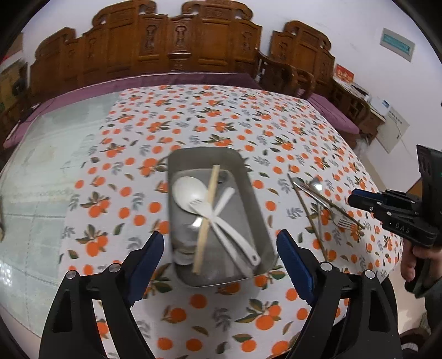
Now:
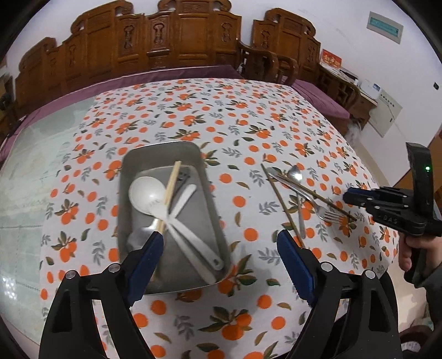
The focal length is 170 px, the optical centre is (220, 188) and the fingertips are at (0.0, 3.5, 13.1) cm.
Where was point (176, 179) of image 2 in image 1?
[217, 181]
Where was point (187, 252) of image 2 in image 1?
[229, 248]
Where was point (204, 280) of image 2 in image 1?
[244, 274]
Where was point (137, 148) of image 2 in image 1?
[180, 149]
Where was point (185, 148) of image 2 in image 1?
[224, 154]
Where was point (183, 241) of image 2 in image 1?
[225, 238]
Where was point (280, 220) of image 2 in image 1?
[304, 224]
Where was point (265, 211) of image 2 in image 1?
[292, 215]
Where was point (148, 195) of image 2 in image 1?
[190, 194]
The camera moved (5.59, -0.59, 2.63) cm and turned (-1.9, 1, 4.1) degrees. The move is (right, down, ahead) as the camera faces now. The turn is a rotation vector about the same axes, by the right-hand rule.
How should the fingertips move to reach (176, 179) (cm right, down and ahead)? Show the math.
Match in image 1: (217, 181)
Lens distortion: small
With the camera's turn undone = (217, 181) rotated by (1.9, -1, -4.1) degrees = (213, 176)
Shift in x = 213 - 176 = 37 px
Pixels from centre = 213 - 220 = -7 px
Depth = (focal length * move right - pixels from centre * move ahead) / shift = (170 * 5.59 - (-7) * 2.63) / 37 = (950.3 - (-18.41)) / 37 = 968.71 / 37 = 26.2 cm
Right of the camera = (x - centre x) * depth / focal length = (176 - 220) * 26.2 / 170 = -6.8 cm
Down from the camera = (y - centre y) * depth / focal length = (179 - 188) * 26.2 / 170 = -1.4 cm
From the fingertips = (right, down, depth) - fingertips = (-6.8, -1.4, 26.2) - (0.0, 3.5, 13.1) = (-6.8, -4.9, 13.1) cm
Between the fingers? no
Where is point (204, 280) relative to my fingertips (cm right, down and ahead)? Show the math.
Match in image 1: (244, 274)
Lens distortion: too large to triangulate
Depth by eye ~ 18.8 cm
Right of the camera ~ -2.0 cm
Down from the camera ~ 11.4 cm
From the fingertips = (right, down, depth) - fingertips = (-2.0, 11.4, 18.8) - (0.0, 3.5, 13.1) = (-2.0, 7.9, 5.7) cm
Between the fingers? no
